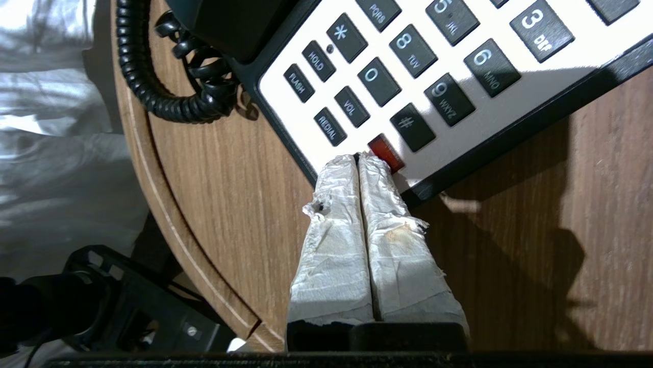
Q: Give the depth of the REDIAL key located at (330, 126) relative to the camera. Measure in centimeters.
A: about 13.7 cm
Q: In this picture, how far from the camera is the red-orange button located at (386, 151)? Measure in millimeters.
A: about 128 mm
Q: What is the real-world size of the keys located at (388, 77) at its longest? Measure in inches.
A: about 0.6 in
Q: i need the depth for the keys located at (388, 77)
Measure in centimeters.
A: about 12.0 cm
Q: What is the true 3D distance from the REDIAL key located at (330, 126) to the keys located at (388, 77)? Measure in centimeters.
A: about 3.1 cm
